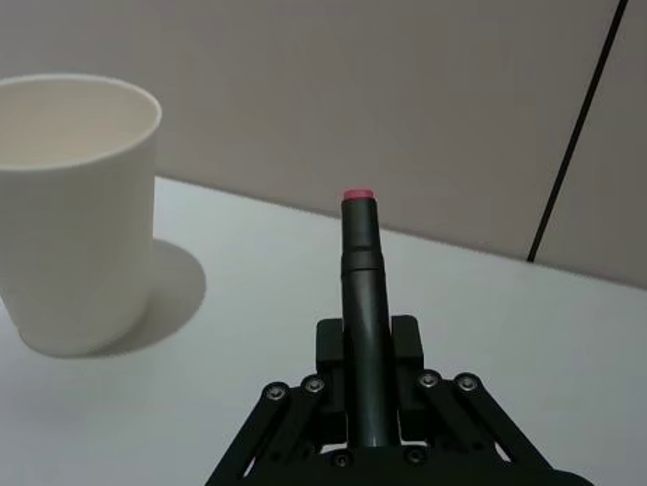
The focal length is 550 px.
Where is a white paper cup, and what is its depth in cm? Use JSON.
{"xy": [77, 287], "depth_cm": 24.0}
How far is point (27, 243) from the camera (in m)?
0.216
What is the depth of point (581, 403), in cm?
29.1
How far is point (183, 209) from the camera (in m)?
0.374
